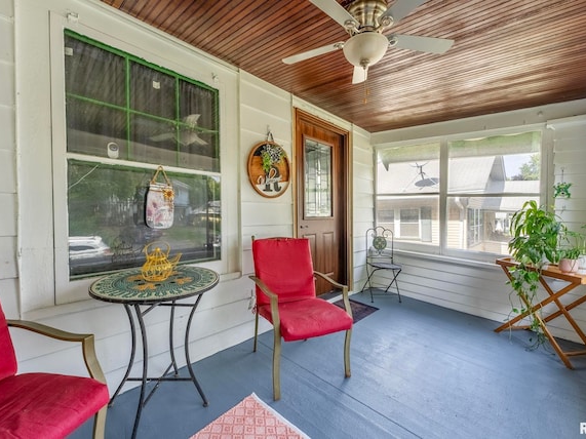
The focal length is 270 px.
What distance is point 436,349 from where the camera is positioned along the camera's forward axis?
2455mm

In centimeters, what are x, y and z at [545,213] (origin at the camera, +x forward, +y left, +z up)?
(257, -248, 6)

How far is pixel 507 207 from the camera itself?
318 centimetres

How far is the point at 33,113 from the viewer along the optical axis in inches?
60.8

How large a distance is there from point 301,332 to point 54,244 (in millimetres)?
1573

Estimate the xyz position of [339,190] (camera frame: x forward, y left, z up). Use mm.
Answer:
(3857, -670, 421)

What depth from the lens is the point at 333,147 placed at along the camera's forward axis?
375 cm

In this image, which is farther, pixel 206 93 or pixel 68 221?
pixel 206 93

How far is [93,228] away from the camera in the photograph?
1.77m

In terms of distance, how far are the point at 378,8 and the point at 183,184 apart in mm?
1788

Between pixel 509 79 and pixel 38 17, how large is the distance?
3.55m

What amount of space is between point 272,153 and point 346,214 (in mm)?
1584

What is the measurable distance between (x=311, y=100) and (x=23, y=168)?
2603 mm

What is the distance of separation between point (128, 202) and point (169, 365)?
1232 mm

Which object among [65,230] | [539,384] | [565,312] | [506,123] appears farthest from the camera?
[506,123]

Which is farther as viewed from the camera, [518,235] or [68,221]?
[518,235]

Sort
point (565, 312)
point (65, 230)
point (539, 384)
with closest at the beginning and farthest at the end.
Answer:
1. point (65, 230)
2. point (539, 384)
3. point (565, 312)

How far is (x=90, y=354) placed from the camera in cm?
124

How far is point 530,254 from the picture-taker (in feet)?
7.87

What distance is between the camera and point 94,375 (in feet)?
3.98

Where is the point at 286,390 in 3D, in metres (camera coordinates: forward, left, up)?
(1.89, 0.04, -1.20)

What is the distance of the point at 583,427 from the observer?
1.55m

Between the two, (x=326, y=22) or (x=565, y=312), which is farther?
(x=565, y=312)
